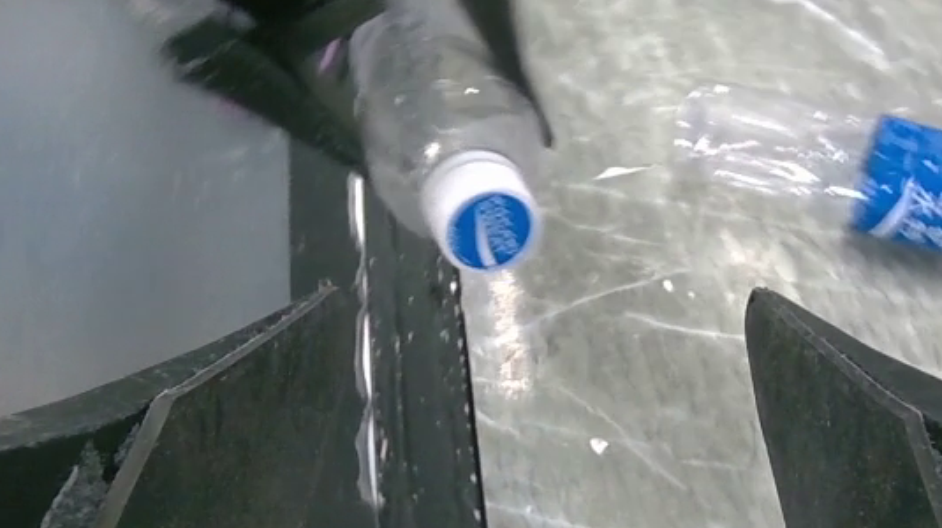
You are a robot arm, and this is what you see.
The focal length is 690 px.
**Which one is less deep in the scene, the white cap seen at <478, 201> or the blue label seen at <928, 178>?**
the white cap

